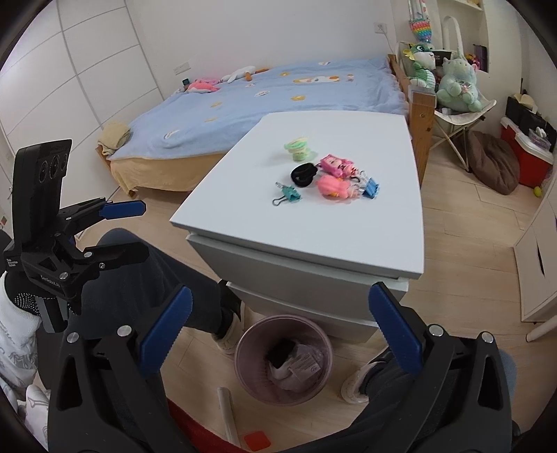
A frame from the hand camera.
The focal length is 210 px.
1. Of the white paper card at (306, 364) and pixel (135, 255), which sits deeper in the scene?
Comparing pixel (135, 255) and the white paper card at (306, 364), the more distant object is the white paper card at (306, 364).
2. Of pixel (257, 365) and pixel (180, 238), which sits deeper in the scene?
Comparing pixel (180, 238) and pixel (257, 365), the more distant object is pixel (180, 238).
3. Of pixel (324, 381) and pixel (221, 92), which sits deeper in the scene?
Comparing pixel (221, 92) and pixel (324, 381), the more distant object is pixel (221, 92).
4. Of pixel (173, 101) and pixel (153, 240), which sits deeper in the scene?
Comparing pixel (153, 240) and pixel (173, 101), the more distant object is pixel (173, 101).
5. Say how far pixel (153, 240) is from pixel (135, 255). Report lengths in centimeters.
The vector from pixel (153, 240) to pixel (135, 255) has a length of 110.6 cm.
